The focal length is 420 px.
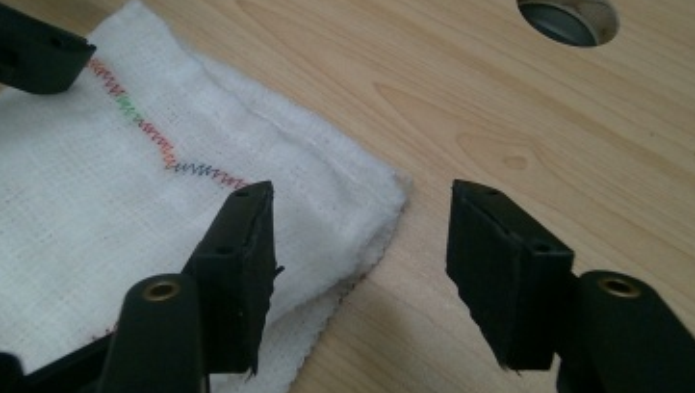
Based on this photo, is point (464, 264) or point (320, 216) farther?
point (320, 216)

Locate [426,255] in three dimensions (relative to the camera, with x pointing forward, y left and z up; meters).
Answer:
(0.143, -0.026, -0.020)

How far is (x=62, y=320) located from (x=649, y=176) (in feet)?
0.672

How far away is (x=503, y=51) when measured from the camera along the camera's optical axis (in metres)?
0.189

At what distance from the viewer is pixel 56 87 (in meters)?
0.139

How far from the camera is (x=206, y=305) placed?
6.4cm

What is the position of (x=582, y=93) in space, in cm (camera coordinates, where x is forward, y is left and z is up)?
(18.3, -10.1, 4.5)

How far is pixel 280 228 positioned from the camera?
112mm

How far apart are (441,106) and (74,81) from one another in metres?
0.139

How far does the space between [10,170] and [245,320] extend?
0.117 m

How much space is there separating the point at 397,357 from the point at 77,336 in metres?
0.086

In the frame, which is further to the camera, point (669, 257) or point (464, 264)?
point (669, 257)

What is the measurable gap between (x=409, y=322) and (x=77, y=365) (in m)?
0.096

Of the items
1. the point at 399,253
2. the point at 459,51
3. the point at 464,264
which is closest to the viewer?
the point at 464,264

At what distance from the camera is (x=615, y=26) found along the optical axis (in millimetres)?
207

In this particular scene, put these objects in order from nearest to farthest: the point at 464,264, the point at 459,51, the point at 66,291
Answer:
the point at 464,264
the point at 66,291
the point at 459,51

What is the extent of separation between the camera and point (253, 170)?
130mm

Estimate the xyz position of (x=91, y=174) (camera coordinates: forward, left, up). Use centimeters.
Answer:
(13.4, 8.5, 0.7)

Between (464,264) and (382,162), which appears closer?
(464,264)

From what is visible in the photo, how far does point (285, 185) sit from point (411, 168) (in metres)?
0.052

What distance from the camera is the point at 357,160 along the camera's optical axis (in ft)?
0.484

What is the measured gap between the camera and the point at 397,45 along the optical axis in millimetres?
183

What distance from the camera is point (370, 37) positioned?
184 mm
